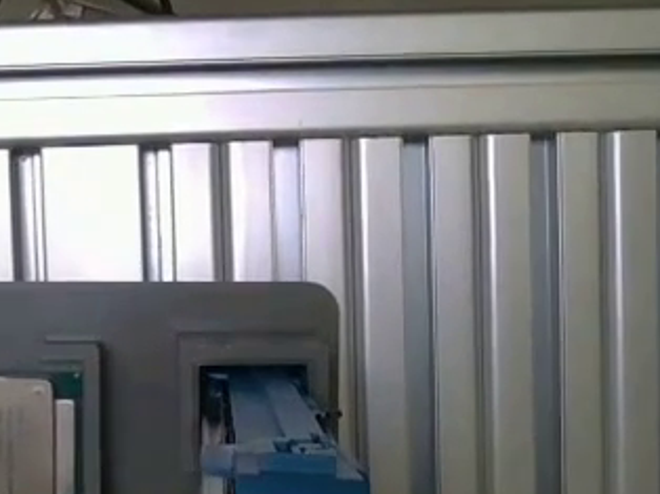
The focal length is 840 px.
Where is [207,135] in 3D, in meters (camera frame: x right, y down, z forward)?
(-0.038, -0.034, 0.255)

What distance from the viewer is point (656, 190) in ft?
0.926

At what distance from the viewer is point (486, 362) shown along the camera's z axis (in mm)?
268

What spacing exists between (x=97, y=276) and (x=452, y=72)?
12.7 centimetres

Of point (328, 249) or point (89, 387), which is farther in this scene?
point (328, 249)

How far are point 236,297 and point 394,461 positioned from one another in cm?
7.1

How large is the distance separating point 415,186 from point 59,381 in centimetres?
12.4

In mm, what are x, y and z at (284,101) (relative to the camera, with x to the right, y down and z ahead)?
(-14, -44, 260)

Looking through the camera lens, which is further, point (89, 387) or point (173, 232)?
point (173, 232)

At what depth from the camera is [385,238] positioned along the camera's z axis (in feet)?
0.865

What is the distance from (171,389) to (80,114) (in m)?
0.088

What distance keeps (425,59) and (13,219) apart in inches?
5.35

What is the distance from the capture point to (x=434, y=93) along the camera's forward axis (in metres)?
0.268

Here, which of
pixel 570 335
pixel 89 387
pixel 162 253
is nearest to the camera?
pixel 89 387

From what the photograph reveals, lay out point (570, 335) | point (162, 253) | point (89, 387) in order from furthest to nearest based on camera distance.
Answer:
point (570, 335) → point (162, 253) → point (89, 387)

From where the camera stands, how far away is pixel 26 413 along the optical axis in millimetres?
224

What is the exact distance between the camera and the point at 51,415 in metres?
0.226

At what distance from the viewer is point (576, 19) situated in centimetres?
27.6

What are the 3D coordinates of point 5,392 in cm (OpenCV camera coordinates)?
(-9.2, 4.1, 22.4)

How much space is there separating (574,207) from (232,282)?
0.111 m

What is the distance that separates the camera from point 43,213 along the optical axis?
0.808 feet

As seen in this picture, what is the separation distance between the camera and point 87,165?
24.9 cm

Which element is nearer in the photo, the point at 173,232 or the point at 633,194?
the point at 173,232
